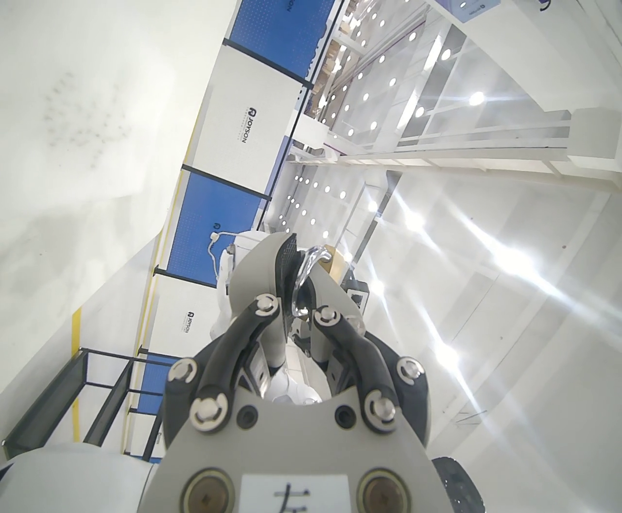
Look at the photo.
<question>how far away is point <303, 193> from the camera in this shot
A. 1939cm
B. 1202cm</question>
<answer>B</answer>
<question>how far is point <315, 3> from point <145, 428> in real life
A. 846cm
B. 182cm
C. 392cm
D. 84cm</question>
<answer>A</answer>
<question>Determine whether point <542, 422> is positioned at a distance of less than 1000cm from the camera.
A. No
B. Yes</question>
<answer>B</answer>
